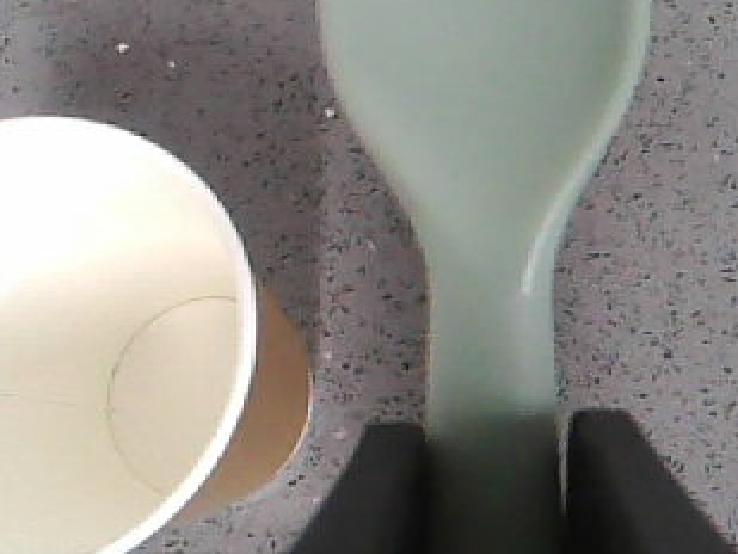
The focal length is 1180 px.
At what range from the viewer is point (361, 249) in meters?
0.36

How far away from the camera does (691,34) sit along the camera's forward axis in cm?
35.7

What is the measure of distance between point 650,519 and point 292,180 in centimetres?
28.4

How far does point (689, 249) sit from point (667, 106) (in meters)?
0.05

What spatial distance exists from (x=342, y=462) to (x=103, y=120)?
0.436ft

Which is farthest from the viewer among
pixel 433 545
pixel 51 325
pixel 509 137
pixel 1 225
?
pixel 51 325

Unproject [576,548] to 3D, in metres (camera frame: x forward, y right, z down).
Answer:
(0.104, 0.018, 0.024)

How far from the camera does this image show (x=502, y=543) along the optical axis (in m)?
0.11

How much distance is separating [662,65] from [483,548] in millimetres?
272

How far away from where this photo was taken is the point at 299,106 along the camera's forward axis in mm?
374

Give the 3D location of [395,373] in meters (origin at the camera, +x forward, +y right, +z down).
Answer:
(0.352, 0.008, 0.029)

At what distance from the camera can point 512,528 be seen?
0.11 m

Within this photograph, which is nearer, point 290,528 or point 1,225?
point 1,225

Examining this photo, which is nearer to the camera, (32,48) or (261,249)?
(261,249)

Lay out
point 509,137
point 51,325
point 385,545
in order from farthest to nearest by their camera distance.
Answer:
point 51,325, point 509,137, point 385,545

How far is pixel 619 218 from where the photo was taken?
0.35 metres

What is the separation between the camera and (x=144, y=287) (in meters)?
0.34

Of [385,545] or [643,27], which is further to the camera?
[643,27]

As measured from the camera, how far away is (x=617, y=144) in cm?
35.3

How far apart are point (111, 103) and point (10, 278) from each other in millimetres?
110

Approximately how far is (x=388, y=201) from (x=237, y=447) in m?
0.14

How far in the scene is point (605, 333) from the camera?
0.34m

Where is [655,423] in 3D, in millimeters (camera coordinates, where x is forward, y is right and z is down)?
(334, 82, 42)
